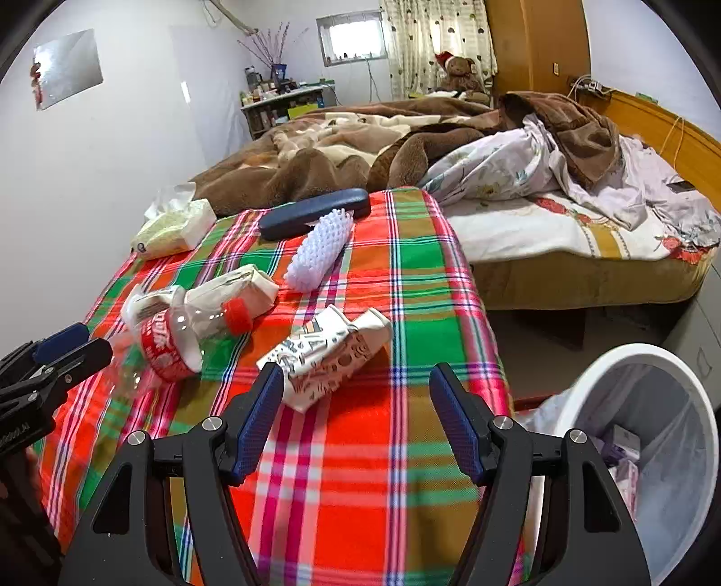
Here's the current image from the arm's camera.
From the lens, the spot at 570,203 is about 0.514 m away.
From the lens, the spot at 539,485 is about 0.105 m away.
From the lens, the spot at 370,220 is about 0.330 m away.
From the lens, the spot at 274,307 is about 0.249 m away.
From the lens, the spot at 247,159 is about 0.684 m away.
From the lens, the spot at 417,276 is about 0.249 m away.
